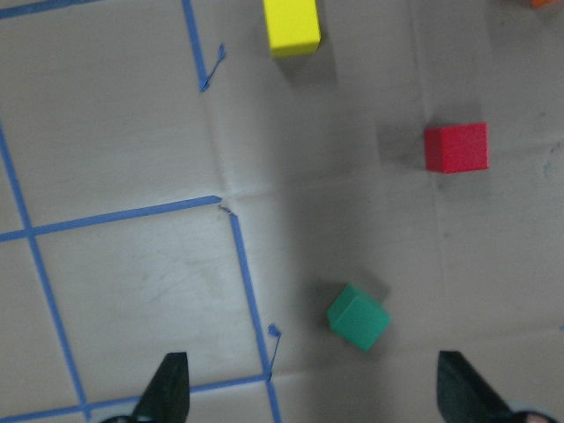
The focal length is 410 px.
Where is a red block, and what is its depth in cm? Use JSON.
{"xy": [455, 149], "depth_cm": 42.6}
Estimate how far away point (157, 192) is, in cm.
50.3
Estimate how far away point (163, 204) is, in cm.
50.5
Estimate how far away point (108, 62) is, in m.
0.473
